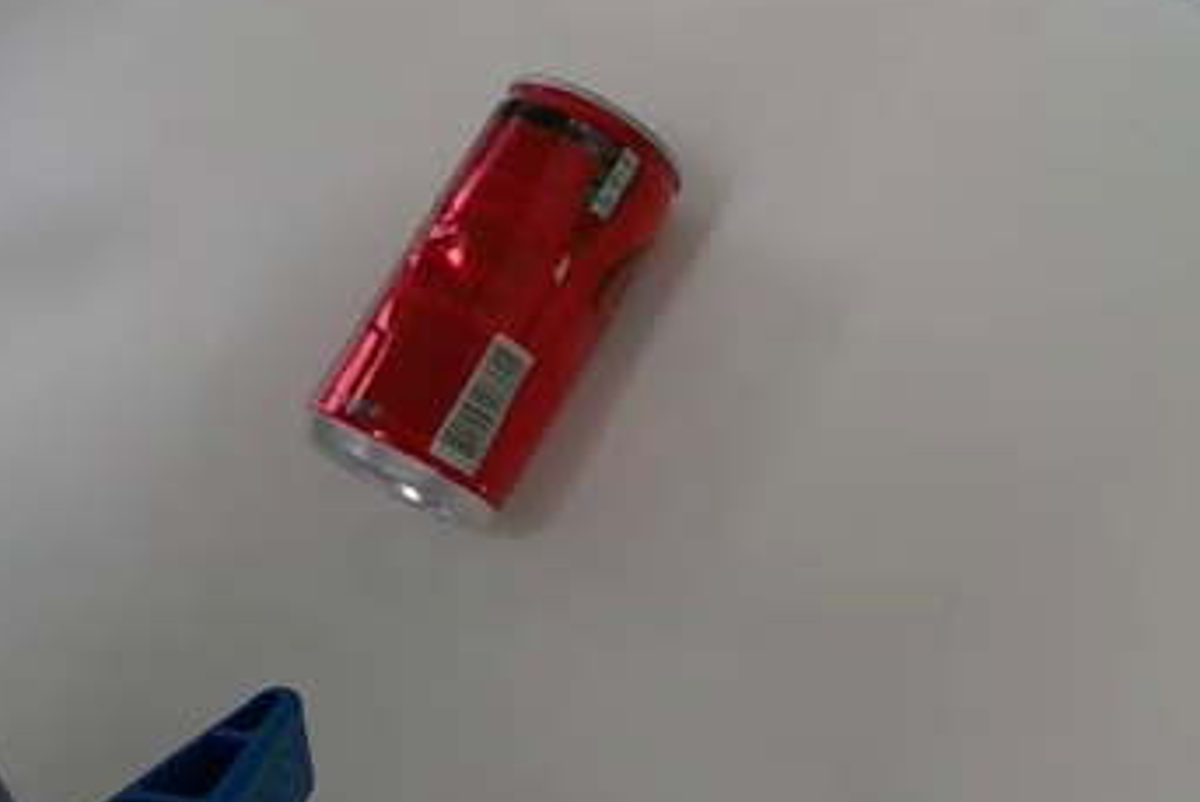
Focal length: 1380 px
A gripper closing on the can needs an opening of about 5.2 centimetres.
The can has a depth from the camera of 32.5 centimetres.
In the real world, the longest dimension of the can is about 10.6 centimetres.
